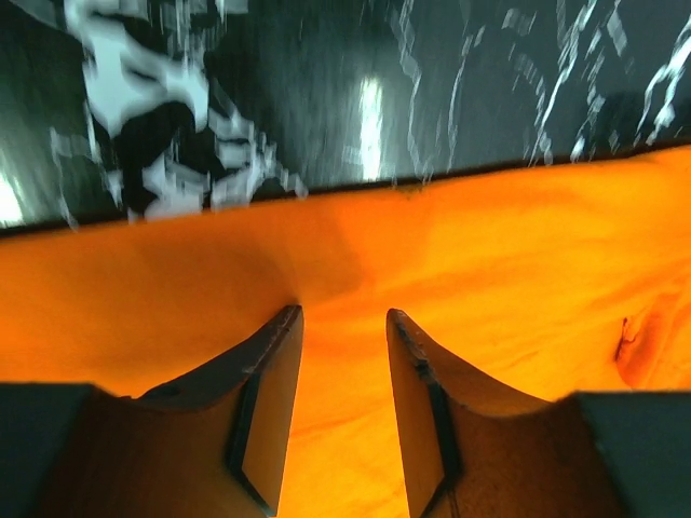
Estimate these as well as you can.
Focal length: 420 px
Am I, at my fingertips, closer than 0.063 m to the orange shirt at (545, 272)? Nope.
